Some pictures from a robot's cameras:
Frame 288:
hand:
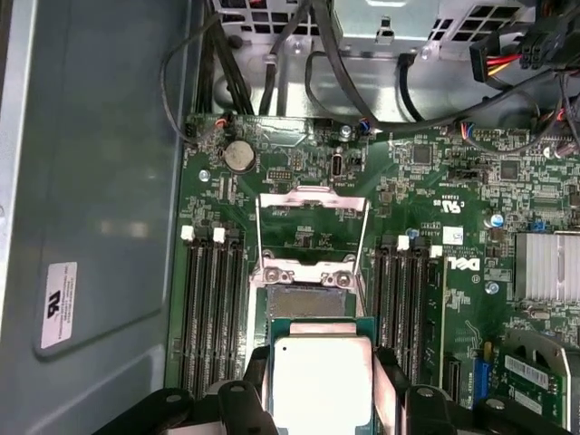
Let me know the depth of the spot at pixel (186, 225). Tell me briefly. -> That's 0.244 m.
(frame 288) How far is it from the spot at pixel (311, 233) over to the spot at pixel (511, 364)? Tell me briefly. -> Somewhere around 0.137 m.
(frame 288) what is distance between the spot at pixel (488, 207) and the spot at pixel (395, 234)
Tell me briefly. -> It comes to 0.065 m.
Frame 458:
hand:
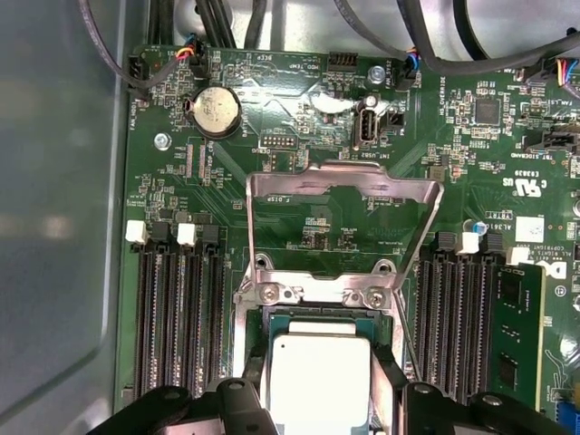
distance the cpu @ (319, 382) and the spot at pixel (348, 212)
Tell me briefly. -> About 0.074 m apart.
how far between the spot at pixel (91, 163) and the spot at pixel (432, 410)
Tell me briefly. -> The distance is about 0.142 m.
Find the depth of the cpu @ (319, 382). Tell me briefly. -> I'd estimate 0.151 m.
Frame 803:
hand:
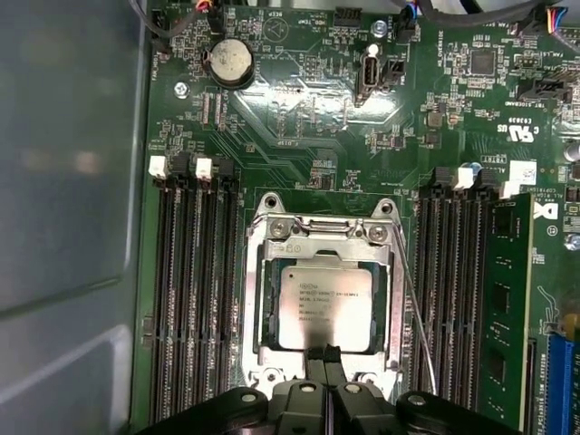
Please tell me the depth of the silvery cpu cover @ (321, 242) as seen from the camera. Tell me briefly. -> The camera is 0.166 m from the silvery cpu cover @ (321, 242).
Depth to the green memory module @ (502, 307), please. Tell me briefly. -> It's 0.155 m away.
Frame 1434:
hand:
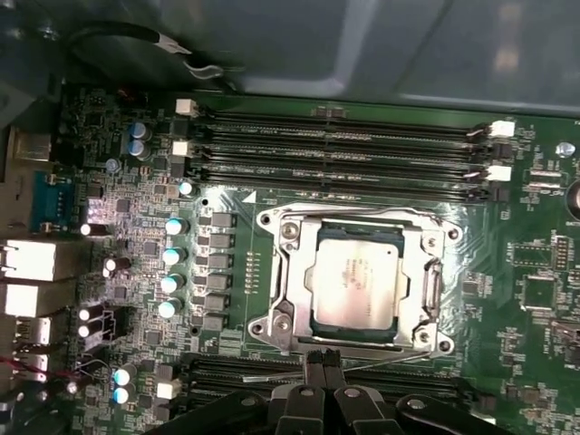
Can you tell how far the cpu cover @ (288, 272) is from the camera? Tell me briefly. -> Somewhere near 0.177 m.
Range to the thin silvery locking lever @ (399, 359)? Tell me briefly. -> The thin silvery locking lever @ (399, 359) sits about 0.178 m away.
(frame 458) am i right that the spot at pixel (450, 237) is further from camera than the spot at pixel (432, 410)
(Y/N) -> Y
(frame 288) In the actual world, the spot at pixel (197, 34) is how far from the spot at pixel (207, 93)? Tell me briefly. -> My estimate is 0.042 m.
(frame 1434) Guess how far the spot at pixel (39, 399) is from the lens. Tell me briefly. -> Somewhere near 0.175 m.
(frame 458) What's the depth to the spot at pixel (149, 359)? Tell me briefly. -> Close to 0.158 m.
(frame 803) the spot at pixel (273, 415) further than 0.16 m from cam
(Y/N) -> N
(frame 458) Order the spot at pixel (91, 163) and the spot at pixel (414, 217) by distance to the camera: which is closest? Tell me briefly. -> It's the spot at pixel (91, 163).
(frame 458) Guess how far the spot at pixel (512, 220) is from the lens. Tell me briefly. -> Its depth is about 0.163 m.
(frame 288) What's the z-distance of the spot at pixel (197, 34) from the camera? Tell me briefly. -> Estimated at 0.232 m.
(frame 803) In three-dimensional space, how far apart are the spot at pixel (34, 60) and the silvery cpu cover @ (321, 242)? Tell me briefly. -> It comes to 0.122 m.
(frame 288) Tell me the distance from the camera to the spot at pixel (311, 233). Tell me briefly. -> Somewhere near 0.240 m.
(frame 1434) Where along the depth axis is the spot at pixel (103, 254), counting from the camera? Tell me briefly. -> About 0.186 m from the camera.
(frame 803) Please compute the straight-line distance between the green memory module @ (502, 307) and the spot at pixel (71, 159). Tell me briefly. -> Estimated: 0.180 m.
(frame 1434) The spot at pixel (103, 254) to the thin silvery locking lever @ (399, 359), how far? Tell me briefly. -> It comes to 0.160 m.
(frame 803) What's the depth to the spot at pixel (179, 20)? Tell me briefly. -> 0.175 m from the camera.
